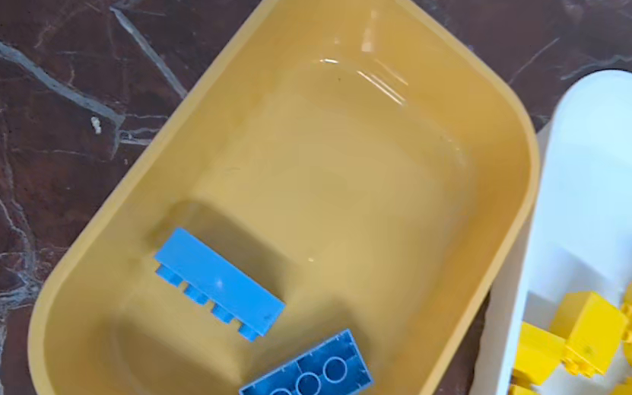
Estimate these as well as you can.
Prompt: If I'm looking through this camera, how far away is the yellow tub located at <400, 87>?
Response: 324 millimetres.

Prompt: Tell me which of point <305, 114> and point <549, 364> is more distant from the lens.
Response: Point <305, 114>.

Prompt: Are the camera and point <472, 335> separated by more than 100 millimetres? Yes or no?
Response: Yes.

